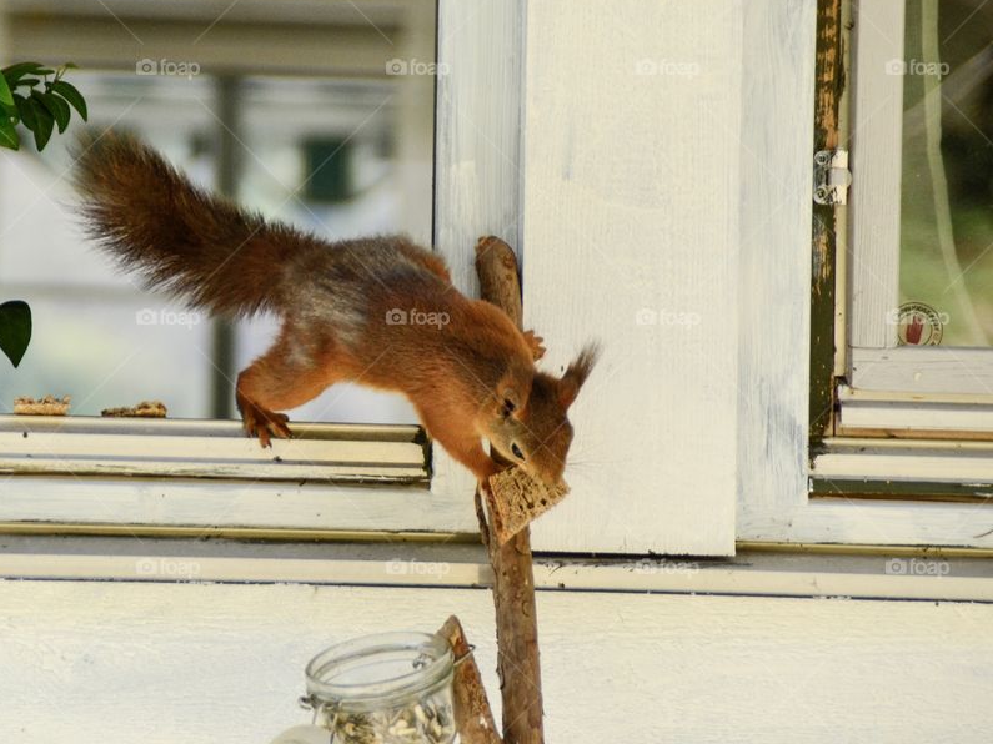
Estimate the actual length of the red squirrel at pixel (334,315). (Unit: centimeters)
35.0 cm or so.

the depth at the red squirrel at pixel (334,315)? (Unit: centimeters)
It's about 101.0 cm away.

